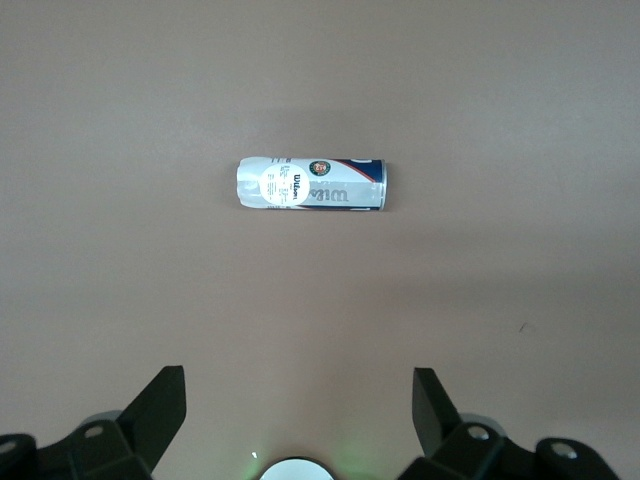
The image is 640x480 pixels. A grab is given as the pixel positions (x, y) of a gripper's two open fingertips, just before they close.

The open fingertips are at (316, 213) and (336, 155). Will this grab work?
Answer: Yes

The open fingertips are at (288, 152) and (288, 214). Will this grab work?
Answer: Yes

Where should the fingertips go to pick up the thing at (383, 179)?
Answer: [[312, 152], [312, 214]]

